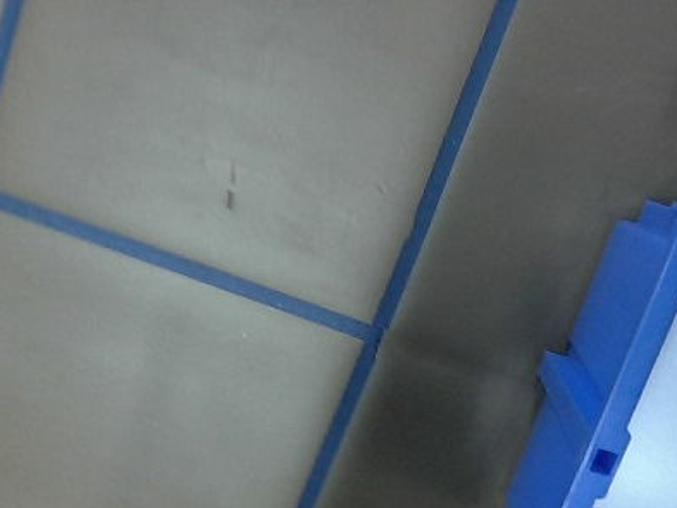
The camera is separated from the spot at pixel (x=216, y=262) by 0.446 metres.
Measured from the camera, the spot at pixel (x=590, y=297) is 0.418 metres away.
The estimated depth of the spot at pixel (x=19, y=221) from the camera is 0.456 metres.
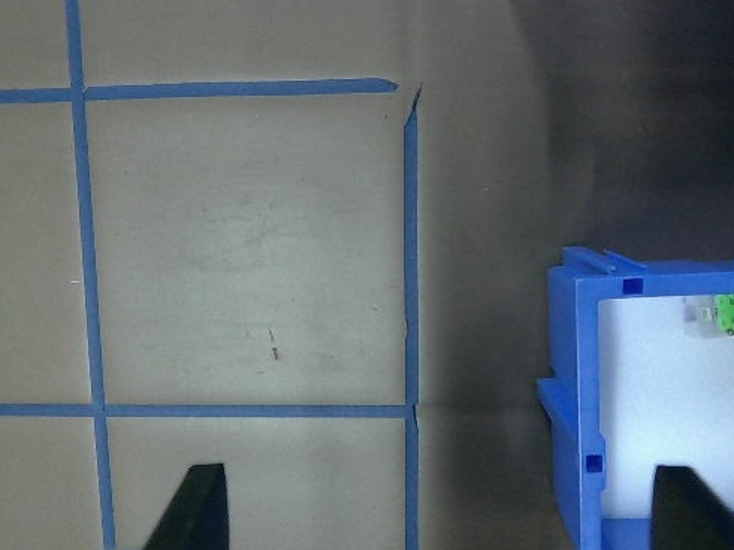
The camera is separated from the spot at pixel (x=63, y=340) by 0.526 metres.
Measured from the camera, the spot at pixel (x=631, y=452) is 0.500 metres away.
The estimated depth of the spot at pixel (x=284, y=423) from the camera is 0.523 metres.
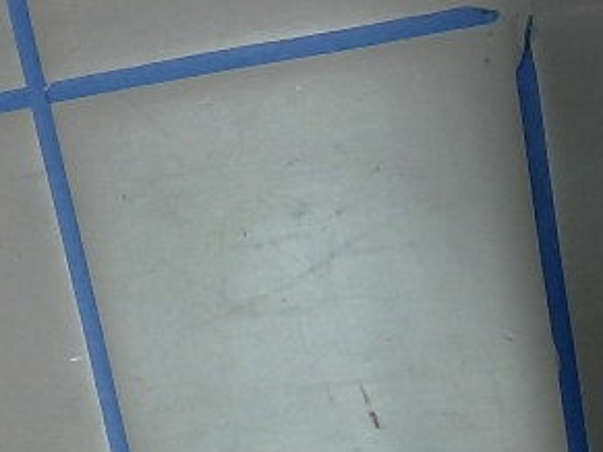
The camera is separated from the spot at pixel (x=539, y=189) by 0.460 metres.
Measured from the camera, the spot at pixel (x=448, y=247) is 0.473 metres away.
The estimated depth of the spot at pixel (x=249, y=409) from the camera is 0.506 metres.
